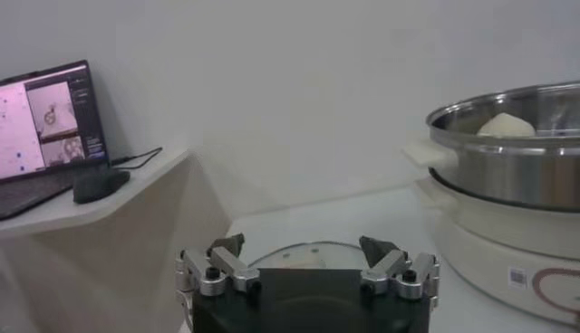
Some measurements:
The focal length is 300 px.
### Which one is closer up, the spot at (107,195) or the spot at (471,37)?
I'd say the spot at (107,195).

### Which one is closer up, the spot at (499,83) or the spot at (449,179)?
I'd say the spot at (449,179).

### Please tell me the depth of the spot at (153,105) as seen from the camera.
0.723m.

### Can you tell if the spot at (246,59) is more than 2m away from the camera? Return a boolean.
false

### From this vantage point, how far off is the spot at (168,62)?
The spot at (168,62) sits about 0.690m away.

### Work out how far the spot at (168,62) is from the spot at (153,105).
I'd say 0.110m.

